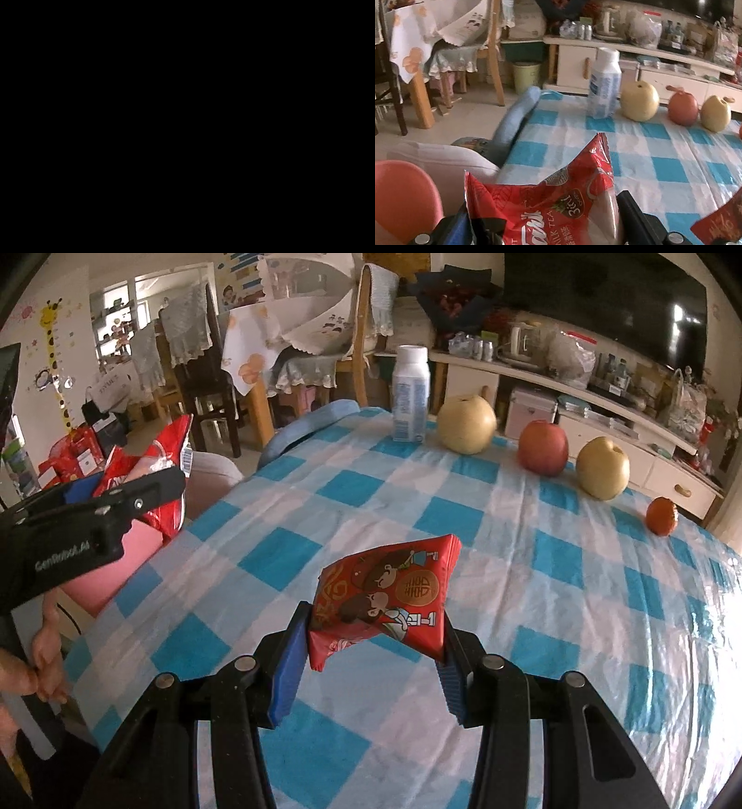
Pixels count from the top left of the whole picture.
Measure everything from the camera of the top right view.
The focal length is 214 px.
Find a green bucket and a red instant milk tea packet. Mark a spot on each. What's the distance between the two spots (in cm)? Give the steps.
Green bucket: at (526, 76), depth ~ 146.5 cm
Red instant milk tea packet: at (549, 222), depth ~ 9.2 cm
Difference across the image ~ 51.1 cm
Depth difference = 146.5 - 9.2 = 137.3 cm
Straight-line distance = sqrt(difference across the image**2 + depth difference**2) = sqrt(51.1**2 + 137.3**2) = 146.5 cm
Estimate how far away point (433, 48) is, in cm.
113.2
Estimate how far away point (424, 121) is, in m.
1.183
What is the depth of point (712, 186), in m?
0.253
